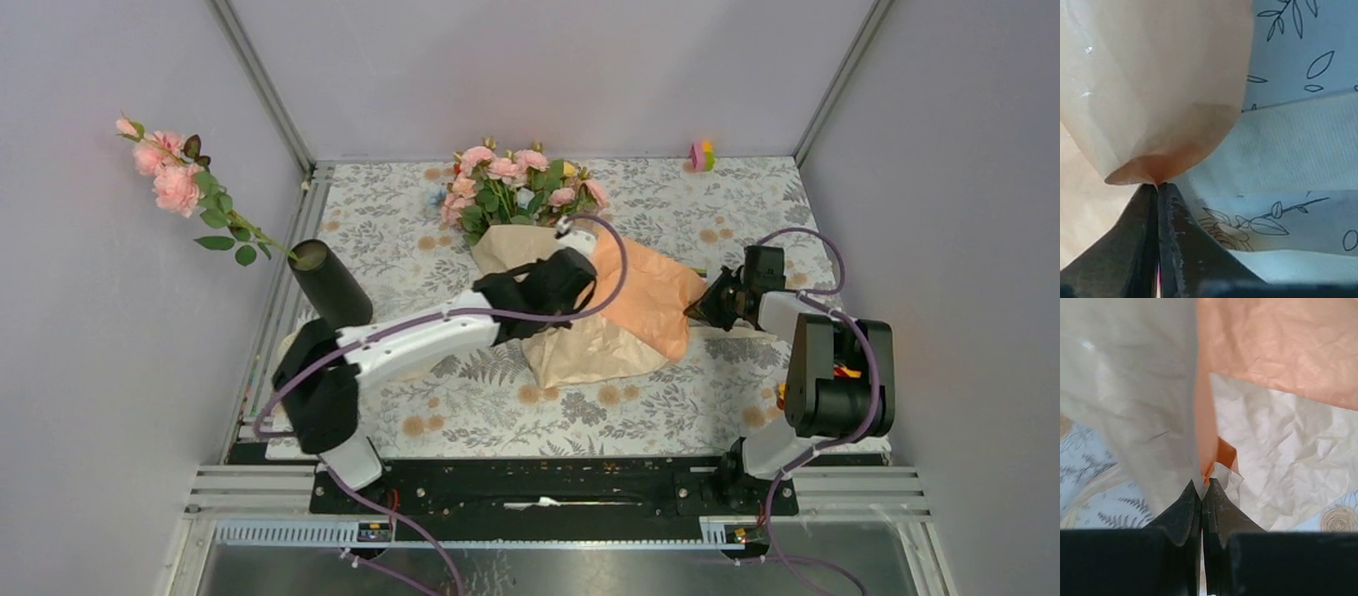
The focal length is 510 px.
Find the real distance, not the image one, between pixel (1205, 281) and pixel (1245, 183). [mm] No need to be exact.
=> 75
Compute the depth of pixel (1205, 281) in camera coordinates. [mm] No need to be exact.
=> 79
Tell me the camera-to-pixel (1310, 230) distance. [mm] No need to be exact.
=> 149
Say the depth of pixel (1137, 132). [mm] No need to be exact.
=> 118
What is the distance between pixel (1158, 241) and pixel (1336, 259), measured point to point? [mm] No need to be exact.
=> 61
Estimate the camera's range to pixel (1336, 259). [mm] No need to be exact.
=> 145
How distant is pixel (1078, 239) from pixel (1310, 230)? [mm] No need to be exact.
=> 77
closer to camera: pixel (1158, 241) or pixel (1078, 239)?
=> pixel (1158, 241)
